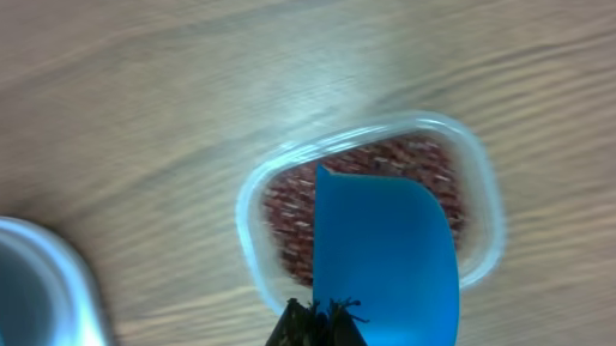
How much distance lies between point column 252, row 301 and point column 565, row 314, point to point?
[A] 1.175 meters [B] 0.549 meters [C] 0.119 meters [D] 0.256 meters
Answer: D
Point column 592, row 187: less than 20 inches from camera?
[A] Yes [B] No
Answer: A
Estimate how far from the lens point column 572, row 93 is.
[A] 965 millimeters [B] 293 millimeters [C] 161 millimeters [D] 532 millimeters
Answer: B
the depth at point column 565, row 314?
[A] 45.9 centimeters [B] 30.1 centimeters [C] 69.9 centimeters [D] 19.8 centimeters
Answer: B
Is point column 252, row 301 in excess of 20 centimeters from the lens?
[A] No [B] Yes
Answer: B
